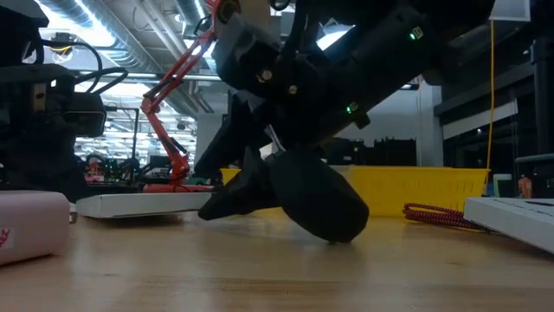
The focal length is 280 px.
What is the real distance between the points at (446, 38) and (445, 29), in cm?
1.5
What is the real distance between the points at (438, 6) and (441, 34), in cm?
2.4
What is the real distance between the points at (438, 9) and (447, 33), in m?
0.02
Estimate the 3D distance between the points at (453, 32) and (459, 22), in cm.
0.8
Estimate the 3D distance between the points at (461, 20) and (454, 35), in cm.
1.3
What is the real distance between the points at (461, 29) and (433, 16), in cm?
2.4
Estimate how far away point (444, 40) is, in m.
0.23
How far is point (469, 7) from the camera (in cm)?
20.2
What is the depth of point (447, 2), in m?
0.20
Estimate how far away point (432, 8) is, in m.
0.21
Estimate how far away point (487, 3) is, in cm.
21.5
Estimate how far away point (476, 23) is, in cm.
20.8
